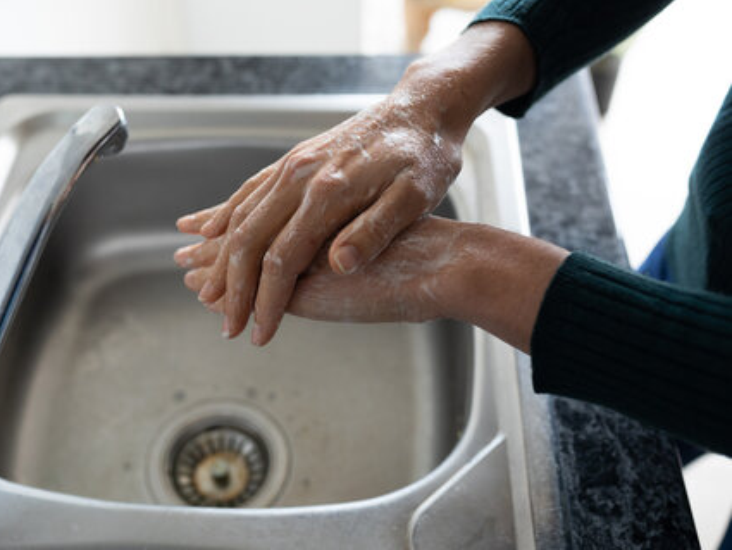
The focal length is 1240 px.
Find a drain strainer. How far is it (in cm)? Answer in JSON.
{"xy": [219, 457], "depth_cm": 101.2}
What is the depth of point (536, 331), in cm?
75.1
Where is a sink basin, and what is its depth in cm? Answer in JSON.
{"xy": [181, 368], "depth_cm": 105.2}
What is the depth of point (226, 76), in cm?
110.0
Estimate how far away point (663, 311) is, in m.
0.735
